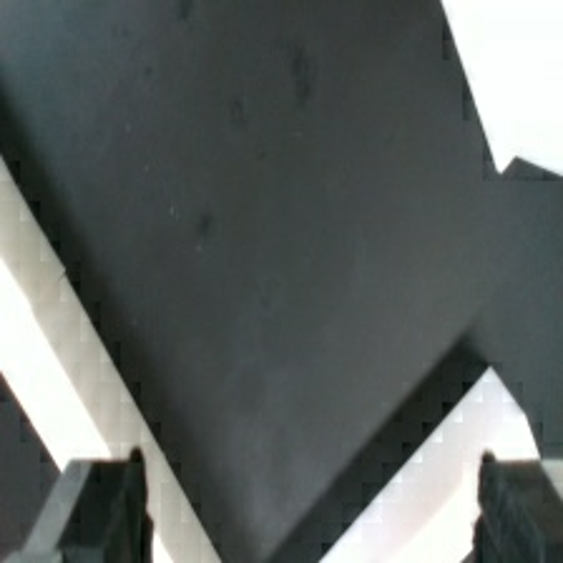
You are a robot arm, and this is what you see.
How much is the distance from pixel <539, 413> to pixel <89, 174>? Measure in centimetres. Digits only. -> 23.8
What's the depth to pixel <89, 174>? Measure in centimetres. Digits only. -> 18.2
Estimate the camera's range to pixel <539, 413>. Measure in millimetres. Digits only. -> 214
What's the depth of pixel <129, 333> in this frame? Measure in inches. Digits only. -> 7.7
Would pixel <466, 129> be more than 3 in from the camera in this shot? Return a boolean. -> true
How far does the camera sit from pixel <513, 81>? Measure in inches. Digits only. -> 7.2
